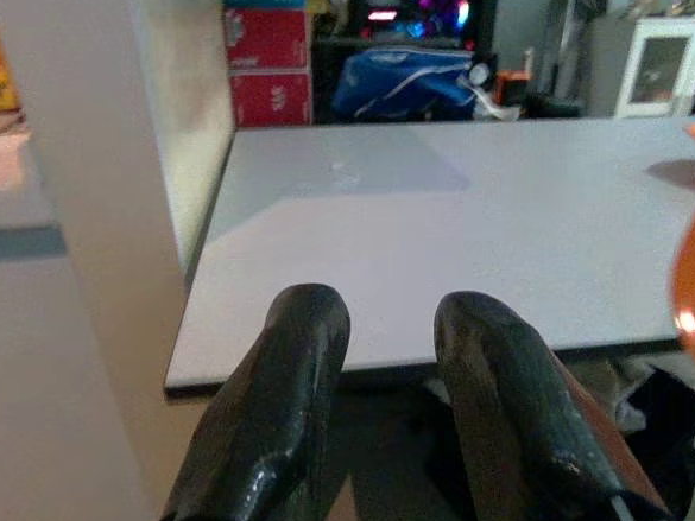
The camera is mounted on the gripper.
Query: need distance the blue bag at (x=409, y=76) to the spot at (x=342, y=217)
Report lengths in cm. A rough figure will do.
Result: around 54 centimetres
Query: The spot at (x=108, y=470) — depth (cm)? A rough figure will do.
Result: around 55 centimetres
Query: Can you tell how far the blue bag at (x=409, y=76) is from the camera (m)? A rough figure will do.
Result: around 0.92 metres
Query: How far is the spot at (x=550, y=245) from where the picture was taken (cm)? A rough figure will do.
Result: around 43 centimetres
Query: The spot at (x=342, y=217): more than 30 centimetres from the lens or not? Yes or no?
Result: yes
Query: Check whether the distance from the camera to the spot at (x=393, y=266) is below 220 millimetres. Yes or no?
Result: no
